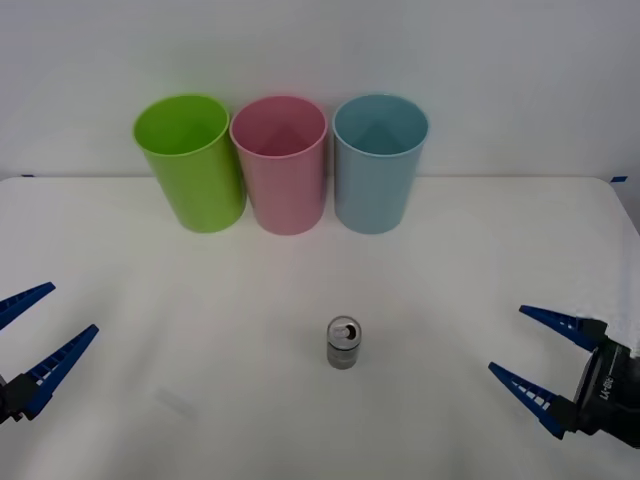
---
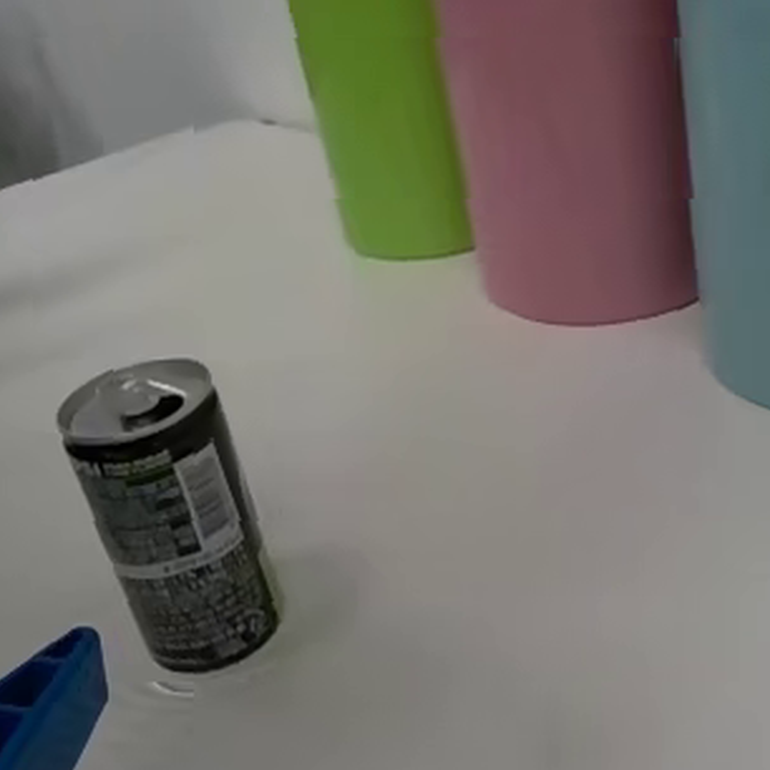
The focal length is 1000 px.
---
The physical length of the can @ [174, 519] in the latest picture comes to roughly 11.2 cm.
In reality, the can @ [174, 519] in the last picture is 5.0 cm wide.
